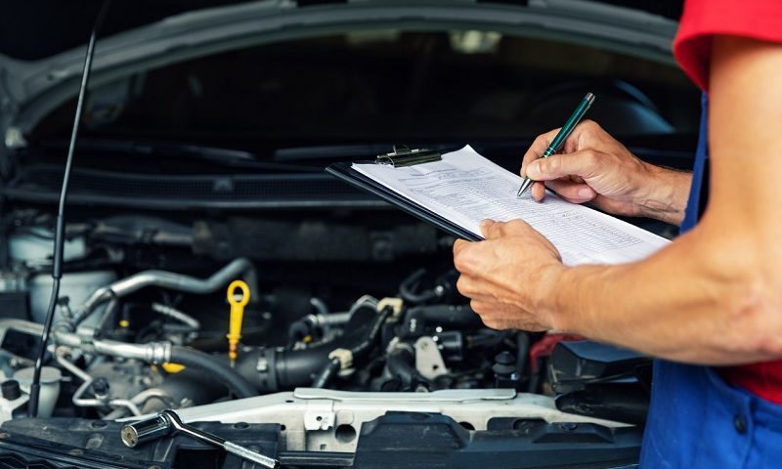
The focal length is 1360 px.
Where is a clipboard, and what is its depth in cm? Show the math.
Pixel: (394, 196)
Edges: (333, 163), (482, 237)
Size in pixels = sqrt((482 - 333)^2 + (237 - 163)^2) = 166 px
True size: about 16.3 cm
Depth = focal length * true size / size in pixels = 1360 * 16.3 / 166 = 133.5 cm
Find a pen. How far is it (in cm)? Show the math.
Pixel: (563, 134)
Edges: (517, 195), (592, 94)
Size in pixels = sqrt((592 - 517)^2 + (195 - 94)^2) = 126 px
True size: about 13.3 cm
Depth = focal length * true size / size in pixels = 1360 * 13.3 / 126 = 143.6 cm
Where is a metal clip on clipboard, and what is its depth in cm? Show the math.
Pixel: (408, 156)
Edges: (375, 158), (440, 154)
Size in pixels = sqrt((440 - 375)^2 + (158 - 154)^2) = 65 px
True size: about 6.9 cm
Depth = focal length * true size / size in pixels = 1360 * 6.9 / 65 = 144.4 cm
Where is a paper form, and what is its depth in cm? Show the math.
Pixel: (499, 201)
Edges: (355, 163), (654, 251)
Size in pixels = sqrt((654 - 355)^2 + (251 - 163)^2) = 312 px
True size: about 31.1 cm
Depth = focal length * true size / size in pixels = 1360 * 31.1 / 312 = 135.6 cm
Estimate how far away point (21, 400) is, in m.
1.60
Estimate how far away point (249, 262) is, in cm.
192.3
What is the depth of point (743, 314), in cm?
104.5
